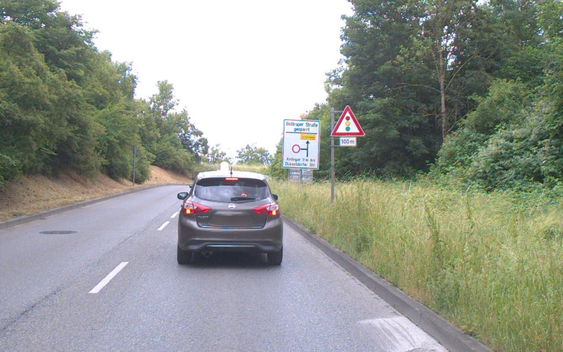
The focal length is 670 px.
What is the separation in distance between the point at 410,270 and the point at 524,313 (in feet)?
10.2

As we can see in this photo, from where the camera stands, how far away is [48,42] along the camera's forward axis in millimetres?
29492

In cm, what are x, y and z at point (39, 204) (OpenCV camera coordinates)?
(-886, 99, 2431)

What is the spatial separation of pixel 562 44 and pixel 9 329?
56.9 ft

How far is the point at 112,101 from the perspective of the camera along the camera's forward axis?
43.1m

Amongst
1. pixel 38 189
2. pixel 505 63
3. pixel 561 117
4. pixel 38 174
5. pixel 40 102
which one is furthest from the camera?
pixel 505 63

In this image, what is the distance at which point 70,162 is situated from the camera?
128ft

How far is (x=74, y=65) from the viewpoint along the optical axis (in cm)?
3040

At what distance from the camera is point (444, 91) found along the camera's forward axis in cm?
3366

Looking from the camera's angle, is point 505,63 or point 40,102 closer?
point 40,102

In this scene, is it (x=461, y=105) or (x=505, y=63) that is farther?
(x=505, y=63)

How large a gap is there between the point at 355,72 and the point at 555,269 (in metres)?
35.5

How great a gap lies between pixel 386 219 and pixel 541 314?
21.5ft

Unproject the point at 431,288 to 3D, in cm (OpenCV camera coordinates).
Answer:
(168, 121, 749)

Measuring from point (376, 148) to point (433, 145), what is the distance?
4.81 meters

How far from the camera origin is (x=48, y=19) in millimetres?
30007

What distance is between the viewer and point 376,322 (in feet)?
23.1

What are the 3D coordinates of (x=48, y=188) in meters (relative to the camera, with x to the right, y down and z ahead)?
(-10.15, 0.51, 28.88)

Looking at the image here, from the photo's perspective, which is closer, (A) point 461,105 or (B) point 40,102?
(B) point 40,102

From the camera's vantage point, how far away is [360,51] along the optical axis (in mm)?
37554

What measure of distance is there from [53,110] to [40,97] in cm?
136

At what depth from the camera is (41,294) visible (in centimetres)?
823

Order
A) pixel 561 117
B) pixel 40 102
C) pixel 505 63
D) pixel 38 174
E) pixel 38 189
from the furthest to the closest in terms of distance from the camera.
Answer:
pixel 505 63, pixel 38 174, pixel 38 189, pixel 40 102, pixel 561 117
